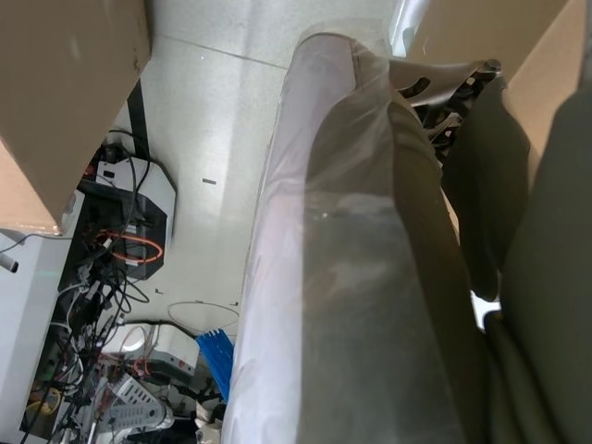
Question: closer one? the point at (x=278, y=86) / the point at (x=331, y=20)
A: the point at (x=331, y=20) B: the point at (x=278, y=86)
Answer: A

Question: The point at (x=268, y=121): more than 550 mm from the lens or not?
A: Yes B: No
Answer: A

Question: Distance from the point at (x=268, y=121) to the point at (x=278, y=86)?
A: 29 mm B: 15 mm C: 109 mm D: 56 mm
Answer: C

